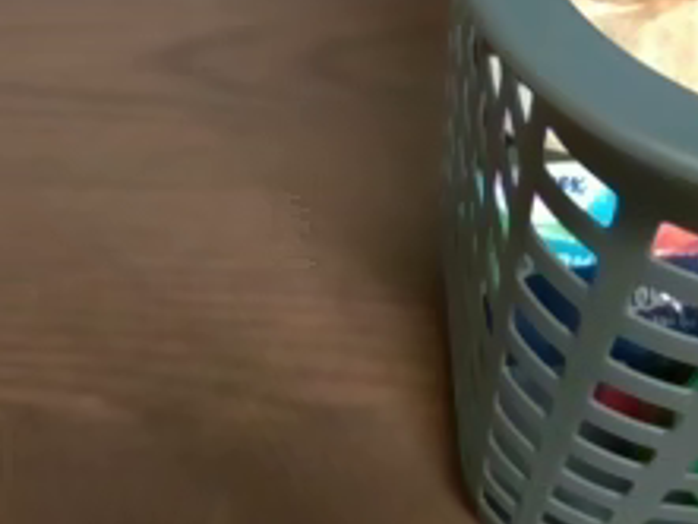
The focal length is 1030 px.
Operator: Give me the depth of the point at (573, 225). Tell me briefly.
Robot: Its depth is about 24.3 centimetres.
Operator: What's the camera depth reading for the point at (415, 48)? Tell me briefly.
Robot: It's 63.7 centimetres away.
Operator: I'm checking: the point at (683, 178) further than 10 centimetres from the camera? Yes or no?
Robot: yes
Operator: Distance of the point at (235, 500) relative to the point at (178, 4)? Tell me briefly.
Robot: I'd say 34.9 centimetres.
